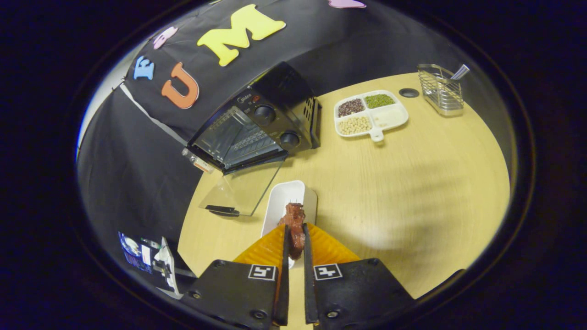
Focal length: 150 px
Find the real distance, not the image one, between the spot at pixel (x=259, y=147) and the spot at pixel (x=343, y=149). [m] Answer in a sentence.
It comes to 0.226 m.
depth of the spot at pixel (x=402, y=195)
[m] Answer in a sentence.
It's about 0.169 m away.
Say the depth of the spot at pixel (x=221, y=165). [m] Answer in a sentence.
It's 0.433 m away.
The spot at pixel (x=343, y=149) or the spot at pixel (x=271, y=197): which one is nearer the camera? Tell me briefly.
The spot at pixel (x=271, y=197), by the look of it.
